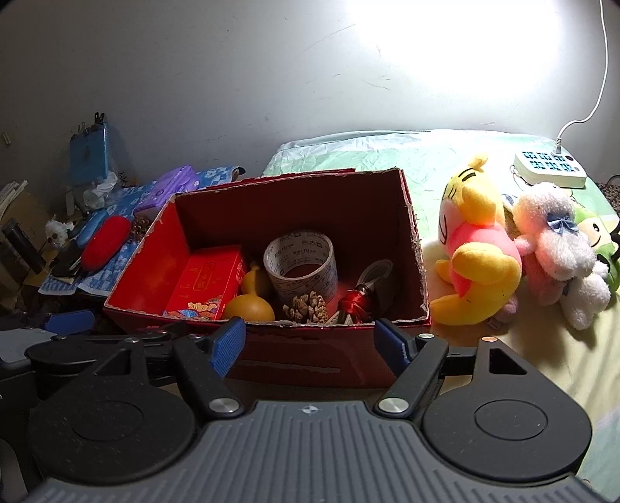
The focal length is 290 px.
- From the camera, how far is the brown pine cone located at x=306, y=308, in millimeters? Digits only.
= 291
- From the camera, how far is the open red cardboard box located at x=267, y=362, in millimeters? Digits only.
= 233
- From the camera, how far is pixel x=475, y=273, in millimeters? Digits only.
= 212
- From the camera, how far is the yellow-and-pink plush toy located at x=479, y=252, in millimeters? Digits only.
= 208
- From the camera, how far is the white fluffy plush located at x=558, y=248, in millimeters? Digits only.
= 203
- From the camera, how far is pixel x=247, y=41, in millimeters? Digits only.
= 537
